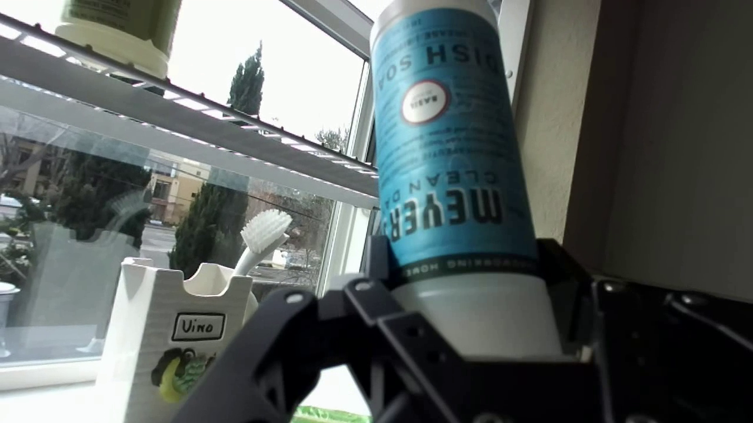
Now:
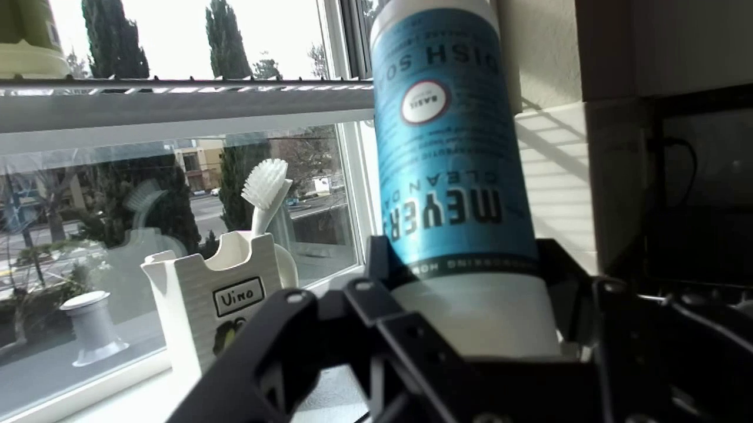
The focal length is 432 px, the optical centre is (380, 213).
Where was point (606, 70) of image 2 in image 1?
[584, 237]
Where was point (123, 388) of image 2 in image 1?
[24, 388]
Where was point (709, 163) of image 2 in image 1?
hidden
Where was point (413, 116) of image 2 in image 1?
moved
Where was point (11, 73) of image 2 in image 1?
[126, 60]
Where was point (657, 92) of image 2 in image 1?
[620, 272]
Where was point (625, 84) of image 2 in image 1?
[595, 255]
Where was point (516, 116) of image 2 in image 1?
hidden
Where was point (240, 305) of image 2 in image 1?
[196, 336]
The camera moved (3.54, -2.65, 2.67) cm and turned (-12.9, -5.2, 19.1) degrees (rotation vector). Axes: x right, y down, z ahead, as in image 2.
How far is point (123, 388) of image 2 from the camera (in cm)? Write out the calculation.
In image 1: (24, 388)
Lens distortion: small
Corrected for the turn = (24, 388) rotated by (12.9, 5.2, -19.1) degrees = (160, 362)
Disparity in x = 160 - 123 = 37 px
Pixels from centre = 160 - 380 = -220 px
Depth = (focal length * move right - pixels from centre * move ahead) / disparity = (432 * 3.54 - (-220) * 2.67) / 37 = (1529.28 - (-587.4)) / 37 = 2116.68 / 37 = 57.2 cm
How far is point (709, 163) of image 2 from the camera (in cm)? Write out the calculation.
In image 1: hidden, so can't triangulate
Depth ~ 77.3 cm
